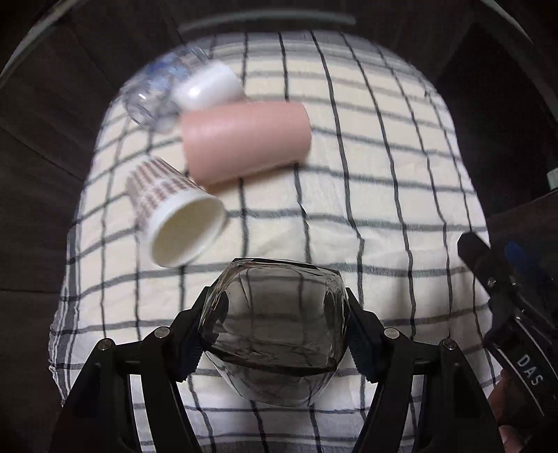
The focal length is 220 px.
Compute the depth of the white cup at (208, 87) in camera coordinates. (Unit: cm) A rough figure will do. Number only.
17
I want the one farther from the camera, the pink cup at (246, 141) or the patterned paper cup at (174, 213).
pink cup
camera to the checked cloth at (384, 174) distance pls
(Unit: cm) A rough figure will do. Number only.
21
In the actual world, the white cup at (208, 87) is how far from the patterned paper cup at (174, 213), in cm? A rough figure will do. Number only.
14
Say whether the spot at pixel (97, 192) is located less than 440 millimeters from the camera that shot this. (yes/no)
yes
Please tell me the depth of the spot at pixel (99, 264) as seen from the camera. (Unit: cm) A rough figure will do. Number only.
19
